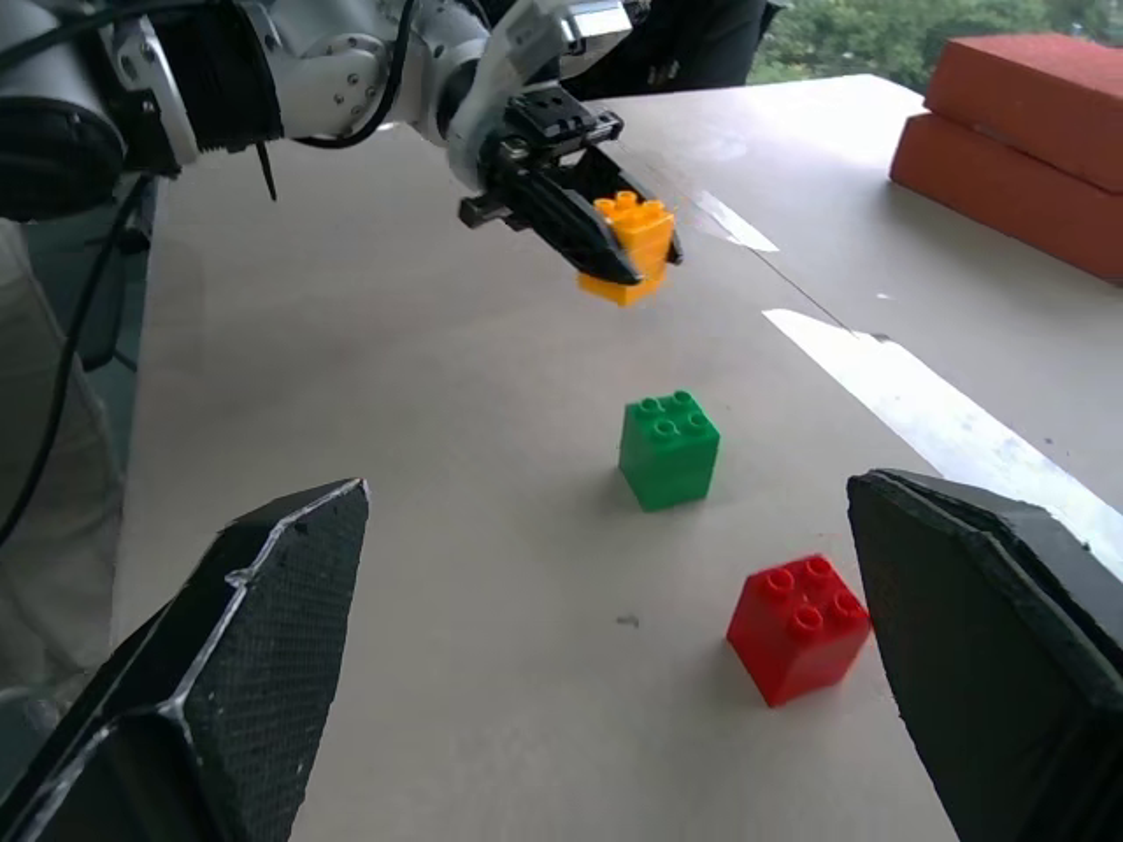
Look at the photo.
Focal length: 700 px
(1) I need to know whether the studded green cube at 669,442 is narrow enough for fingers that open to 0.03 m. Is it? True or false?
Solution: False
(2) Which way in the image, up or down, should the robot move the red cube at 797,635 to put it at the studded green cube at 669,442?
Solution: Up
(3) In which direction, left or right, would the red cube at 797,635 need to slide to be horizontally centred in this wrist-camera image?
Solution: Left
